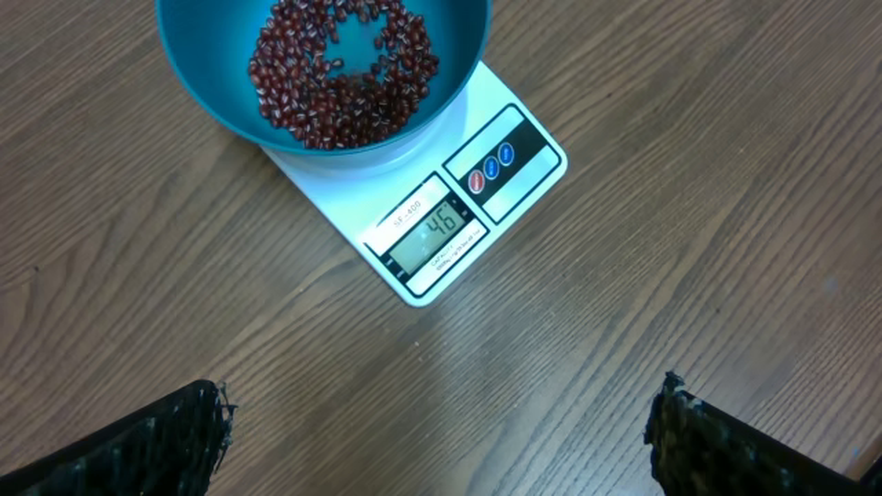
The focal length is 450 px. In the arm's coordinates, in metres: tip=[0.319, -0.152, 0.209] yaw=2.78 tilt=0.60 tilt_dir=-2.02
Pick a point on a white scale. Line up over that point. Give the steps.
White scale: at (423, 205)
Where the gripper would land: (422, 341)
Gap right in the picture ≈ -0.001 m
Gap up in the picture ≈ 0.090 m
Picture right, in the arm's axes = (cos(yaw), sin(yaw)) = (cos(2.78), sin(2.78)) = (-0.935, 0.354)
Picture up, in the arm's axes = (-sin(yaw), cos(yaw)) = (-0.354, -0.935)
Move = gap right × picture right + gap up × picture up = -0.001 × (-0.935, 0.354) + 0.090 × (-0.354, -0.935) = (-0.031, -0.085) m
New position = tip + move = (0.319, -0.152) + (-0.031, -0.085) = (0.288, -0.237) m
Distance to move = √((-0.031)² + (-0.085)²) = 0.090 m
Lined up to begin with (within 0.02 m)? 0.090 ≥ 0.02, so no
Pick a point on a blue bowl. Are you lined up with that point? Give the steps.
Blue bowl: at (210, 28)
Where the gripper would land: (422, 341)
Gap right in the picture ≈ -0.124 m
Gap up in the picture ≈ 0.178 m
Picture right, in the arm's axes = (cos(yaw), sin(yaw)) = (cos(2.78), sin(2.78)) = (-0.935, 0.354)
Picture up, in the arm's axes = (-sin(yaw), cos(yaw)) = (-0.354, -0.935)
Move = gap right × picture right + gap up × picture up = -0.124 × (-0.935, 0.354) + 0.178 × (-0.354, -0.935) = (0.053, -0.210) m
New position = tip + move = (0.319, -0.152) + (0.053, -0.210) = (0.372, -0.362) m
Distance to move = √(0.053² + (-0.210)²) = 0.217 m
Lined up (within 0.02 m)? 0.217 ≥ 0.02, so no
